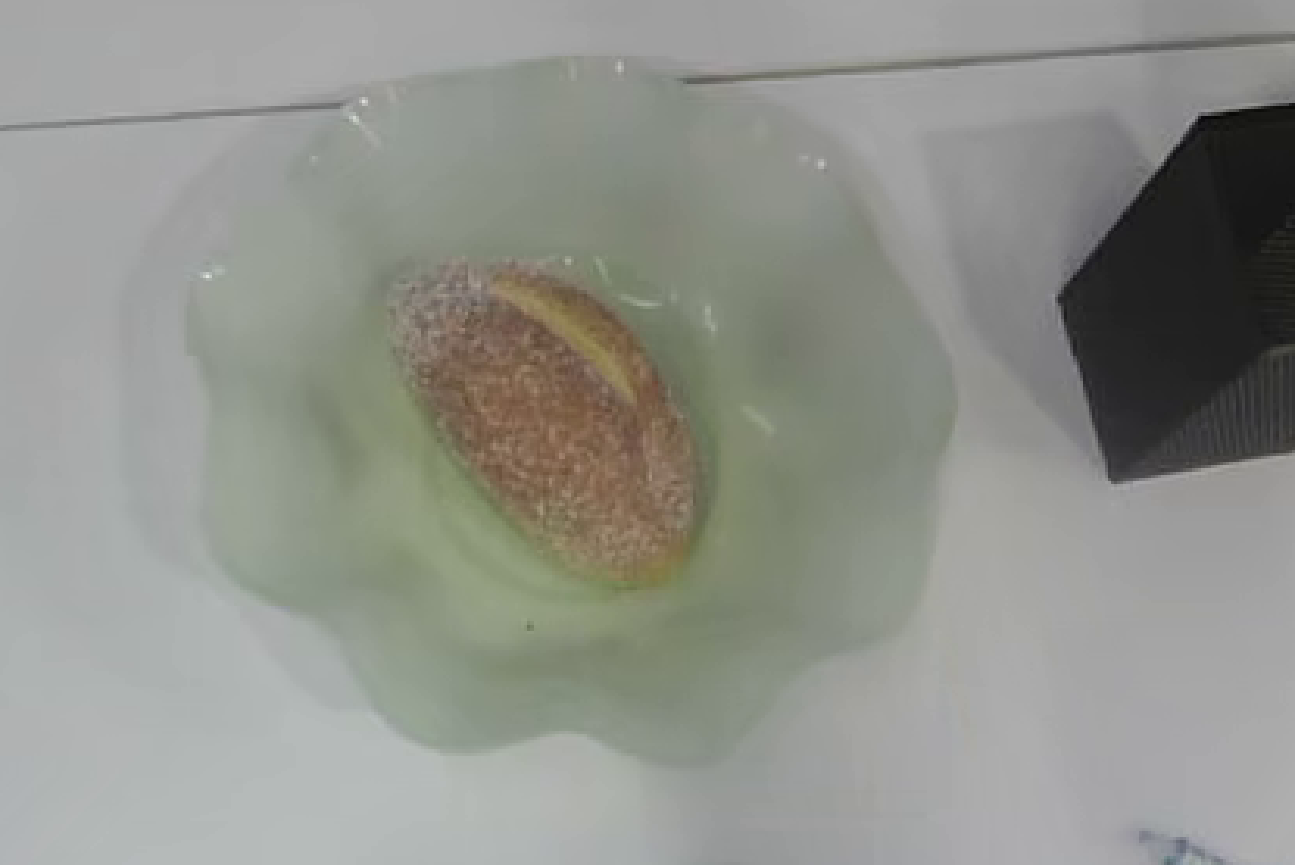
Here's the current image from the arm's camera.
Question: How much jaw opening does the bread require? I need it in cm. Return JSON.
Answer: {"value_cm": 6.0}

Question: Sanity check: how long is the bread really? I need it in cm. Return JSON.
Answer: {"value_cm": 10.8}

